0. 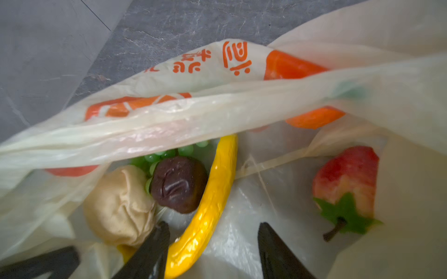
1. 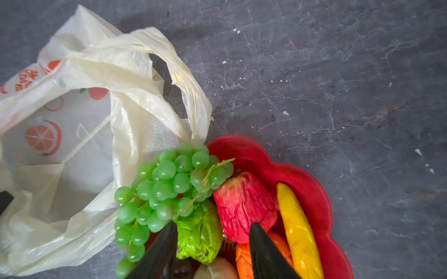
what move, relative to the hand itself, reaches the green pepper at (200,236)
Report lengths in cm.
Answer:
Left 1.3cm / down 7.7cm / forward 4.5cm.
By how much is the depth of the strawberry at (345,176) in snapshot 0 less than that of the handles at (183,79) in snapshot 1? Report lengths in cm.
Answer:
4.0cm.
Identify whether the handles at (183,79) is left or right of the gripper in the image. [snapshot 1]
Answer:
Left.
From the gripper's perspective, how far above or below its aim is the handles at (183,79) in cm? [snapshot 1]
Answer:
Up 6.7cm.
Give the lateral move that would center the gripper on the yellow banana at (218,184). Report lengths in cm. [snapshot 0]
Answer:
Right 0.5cm.
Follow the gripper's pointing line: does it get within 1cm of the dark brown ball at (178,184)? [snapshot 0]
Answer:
No.
